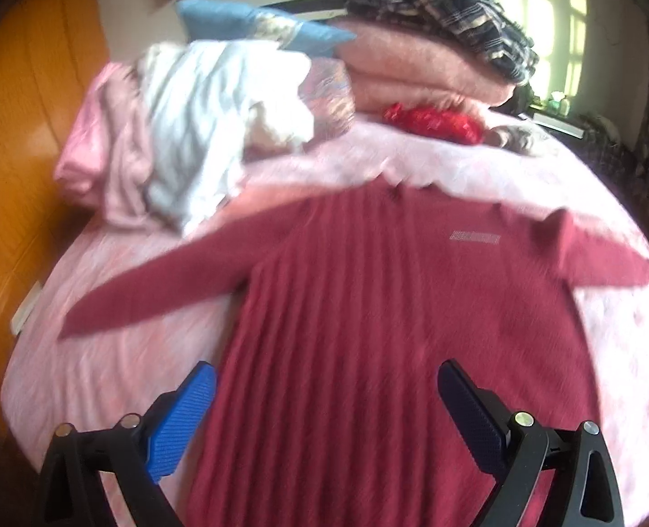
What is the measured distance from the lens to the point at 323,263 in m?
0.371

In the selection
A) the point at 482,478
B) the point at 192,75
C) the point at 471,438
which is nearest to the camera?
the point at 471,438

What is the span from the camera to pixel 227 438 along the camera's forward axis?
229 mm

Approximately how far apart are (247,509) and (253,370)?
153mm

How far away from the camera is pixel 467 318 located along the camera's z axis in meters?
0.297

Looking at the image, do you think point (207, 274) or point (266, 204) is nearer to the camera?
point (207, 274)

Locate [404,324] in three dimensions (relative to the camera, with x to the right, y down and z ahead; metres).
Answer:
(0.091, 0.069, 0.301)

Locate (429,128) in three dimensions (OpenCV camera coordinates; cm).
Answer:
(28.6, -37.7, 66.5)

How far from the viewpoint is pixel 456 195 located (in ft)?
1.482

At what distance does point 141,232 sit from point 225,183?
8.83 inches

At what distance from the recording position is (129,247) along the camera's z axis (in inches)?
19.04

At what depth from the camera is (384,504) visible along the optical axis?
6.85 inches

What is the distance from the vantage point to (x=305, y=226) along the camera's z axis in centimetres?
42.7

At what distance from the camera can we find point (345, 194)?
1.566ft

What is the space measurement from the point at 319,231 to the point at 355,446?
0.979 ft

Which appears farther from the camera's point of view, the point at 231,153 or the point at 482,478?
the point at 231,153

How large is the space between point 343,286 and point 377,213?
6.12 inches

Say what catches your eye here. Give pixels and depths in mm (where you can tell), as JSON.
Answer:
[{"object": "plaid cloth", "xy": [453, 16]}, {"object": "pink bed cover", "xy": [115, 373], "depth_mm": 290}, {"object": "blue pillow", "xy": [254, 25]}, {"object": "dark red ribbed long-sleeved sweater", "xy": [371, 300], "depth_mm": 325}]
